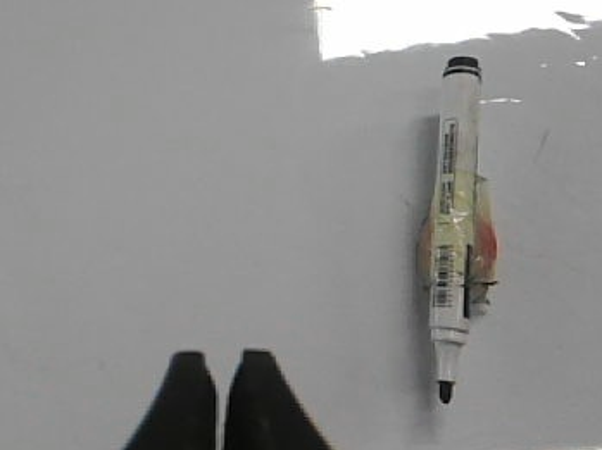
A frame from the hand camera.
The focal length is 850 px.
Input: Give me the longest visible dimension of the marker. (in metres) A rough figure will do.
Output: 0.13 m
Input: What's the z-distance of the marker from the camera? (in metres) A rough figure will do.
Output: 0.32 m
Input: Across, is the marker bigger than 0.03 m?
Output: no
